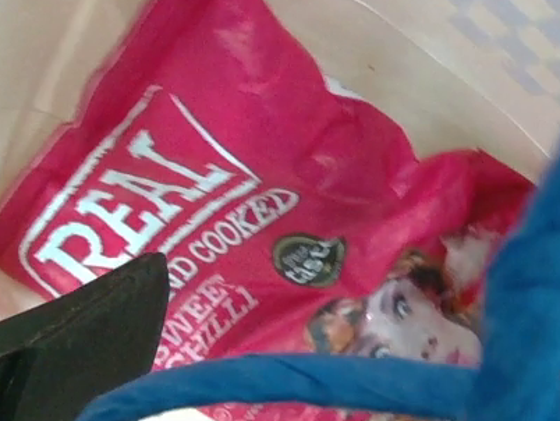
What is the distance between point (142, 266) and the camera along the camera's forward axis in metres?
0.139

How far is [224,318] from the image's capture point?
8.99 inches

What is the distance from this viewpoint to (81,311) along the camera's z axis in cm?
10.6

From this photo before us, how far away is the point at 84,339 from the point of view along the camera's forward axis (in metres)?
0.103

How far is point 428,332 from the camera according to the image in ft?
0.747

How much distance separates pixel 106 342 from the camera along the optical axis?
11.3 cm
